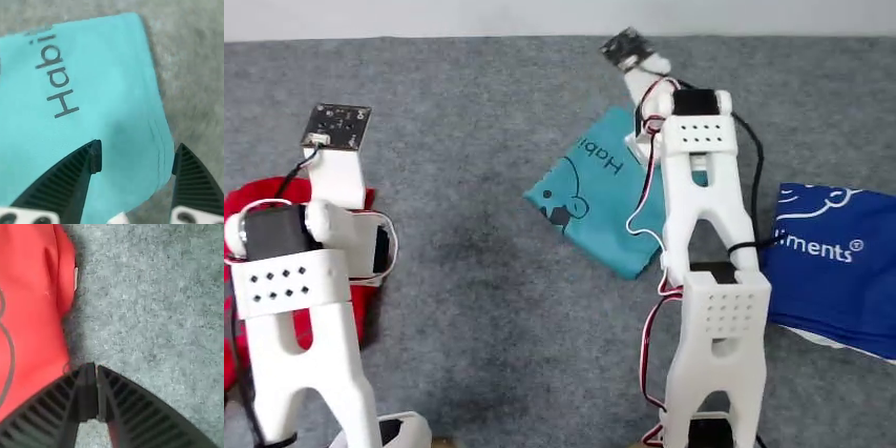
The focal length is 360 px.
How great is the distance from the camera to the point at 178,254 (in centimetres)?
23.6

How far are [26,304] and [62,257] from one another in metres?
0.038

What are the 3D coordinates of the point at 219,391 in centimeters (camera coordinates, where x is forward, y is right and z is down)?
(25.2, 7.4, 3.8)

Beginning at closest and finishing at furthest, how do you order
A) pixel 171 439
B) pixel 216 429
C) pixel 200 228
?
pixel 171 439 → pixel 200 228 → pixel 216 429

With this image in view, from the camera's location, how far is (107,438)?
0.261 meters

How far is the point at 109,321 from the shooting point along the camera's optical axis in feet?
0.809

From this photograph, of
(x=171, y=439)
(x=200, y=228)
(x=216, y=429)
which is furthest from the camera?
(x=216, y=429)

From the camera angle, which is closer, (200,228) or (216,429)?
(200,228)

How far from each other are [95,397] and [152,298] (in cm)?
13.0

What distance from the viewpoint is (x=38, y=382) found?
216mm

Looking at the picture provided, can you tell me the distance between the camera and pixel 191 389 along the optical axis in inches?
9.94

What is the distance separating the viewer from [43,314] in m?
0.206

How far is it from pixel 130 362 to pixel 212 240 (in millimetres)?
98

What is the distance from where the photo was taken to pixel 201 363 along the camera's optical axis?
0.249 m

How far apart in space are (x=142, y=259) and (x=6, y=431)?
16.7 cm

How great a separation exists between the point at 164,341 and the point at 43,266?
96 mm

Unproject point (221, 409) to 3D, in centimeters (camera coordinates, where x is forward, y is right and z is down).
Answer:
(25.4, 7.5, 5.1)

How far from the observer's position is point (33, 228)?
208 millimetres

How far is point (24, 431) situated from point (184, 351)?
16.8cm

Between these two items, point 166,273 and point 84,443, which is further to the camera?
point 84,443

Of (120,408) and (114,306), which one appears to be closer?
(120,408)

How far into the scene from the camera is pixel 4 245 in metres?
0.201

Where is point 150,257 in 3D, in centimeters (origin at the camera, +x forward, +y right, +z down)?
(23.7, 2.5, -5.2)
